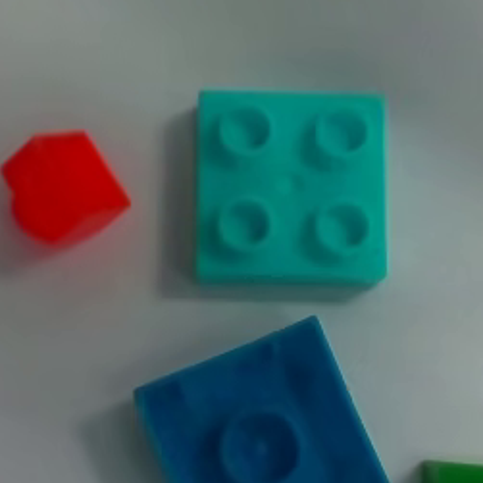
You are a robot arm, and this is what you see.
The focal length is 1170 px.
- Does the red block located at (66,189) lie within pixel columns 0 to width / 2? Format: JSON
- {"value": "yes"}
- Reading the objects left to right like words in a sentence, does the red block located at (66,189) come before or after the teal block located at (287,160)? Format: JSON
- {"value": "before"}
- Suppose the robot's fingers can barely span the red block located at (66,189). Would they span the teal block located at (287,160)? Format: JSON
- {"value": "no"}
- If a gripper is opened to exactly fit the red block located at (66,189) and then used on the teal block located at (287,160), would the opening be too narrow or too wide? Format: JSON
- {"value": "too narrow"}
